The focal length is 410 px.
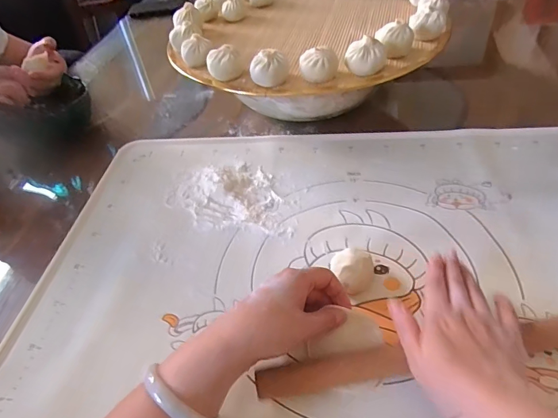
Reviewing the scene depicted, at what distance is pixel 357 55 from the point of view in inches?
18.13

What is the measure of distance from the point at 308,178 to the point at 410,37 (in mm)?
209

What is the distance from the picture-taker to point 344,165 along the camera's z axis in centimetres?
55.1

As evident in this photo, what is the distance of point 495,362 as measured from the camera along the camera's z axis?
286mm

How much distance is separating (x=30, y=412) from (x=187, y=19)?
50.1 cm

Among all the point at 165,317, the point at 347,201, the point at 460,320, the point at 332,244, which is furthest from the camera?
the point at 347,201

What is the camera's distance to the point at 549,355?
0.34 metres

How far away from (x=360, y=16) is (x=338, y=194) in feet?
0.93

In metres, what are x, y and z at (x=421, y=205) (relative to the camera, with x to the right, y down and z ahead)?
(0.169, -0.004, 0.481)

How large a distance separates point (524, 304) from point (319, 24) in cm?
45.4

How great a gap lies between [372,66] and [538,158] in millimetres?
251

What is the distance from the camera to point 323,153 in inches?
22.57

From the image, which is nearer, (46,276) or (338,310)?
(338,310)

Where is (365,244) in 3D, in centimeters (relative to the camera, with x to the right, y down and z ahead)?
(9.5, 3.9, 45.0)

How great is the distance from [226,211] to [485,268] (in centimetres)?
29.5

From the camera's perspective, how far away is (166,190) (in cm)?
54.3

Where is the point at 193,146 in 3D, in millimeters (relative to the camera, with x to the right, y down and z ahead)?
(-130, -95, 617)

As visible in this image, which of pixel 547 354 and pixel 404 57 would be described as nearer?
pixel 547 354

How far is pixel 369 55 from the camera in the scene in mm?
458

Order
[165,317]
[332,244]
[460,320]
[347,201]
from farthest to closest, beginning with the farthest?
[347,201]
[332,244]
[165,317]
[460,320]

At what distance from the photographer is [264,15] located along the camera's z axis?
648 millimetres

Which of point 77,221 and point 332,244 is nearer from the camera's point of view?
point 332,244

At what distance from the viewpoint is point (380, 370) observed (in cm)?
34.3
